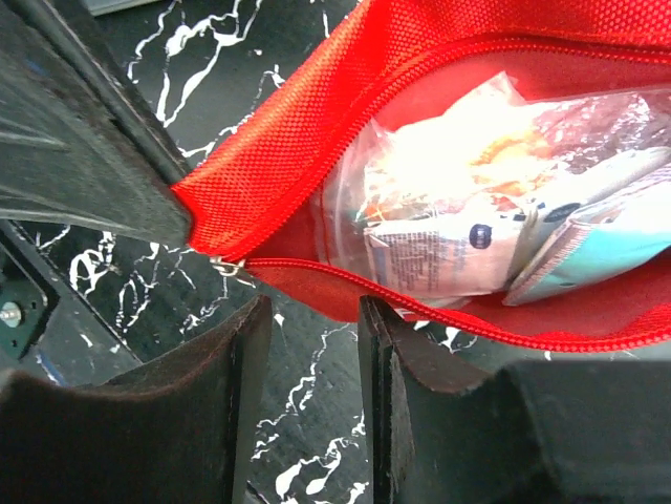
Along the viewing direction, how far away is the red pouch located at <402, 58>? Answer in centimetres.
Roughly 10.7 cm
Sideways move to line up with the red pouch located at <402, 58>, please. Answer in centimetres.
Right 2.6 cm
